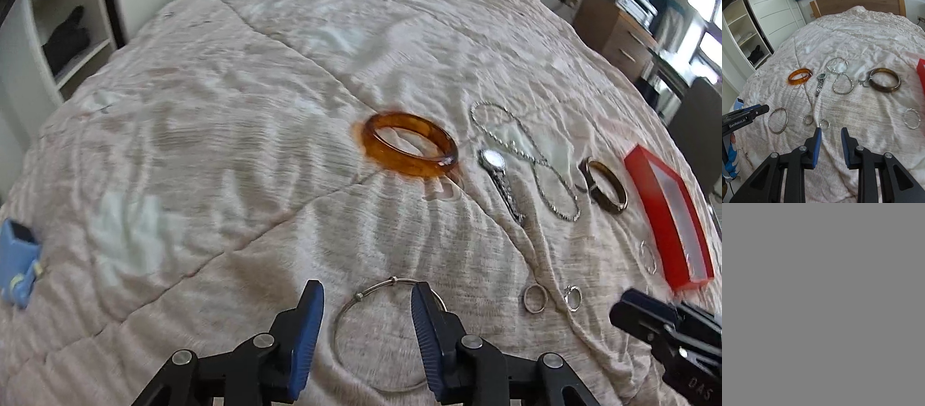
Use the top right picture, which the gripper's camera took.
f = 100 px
Question: Need depth of the watch at <820, 84> from the camera. Roughly is fine.
Answer: 23cm

Question: Need depth of the spot at <799, 166> from the camera. Roughly is fine.
Answer: 5cm

Question: Need depth of the spot at <863, 99> from the camera. Roughly is fine.
Answer: 16cm

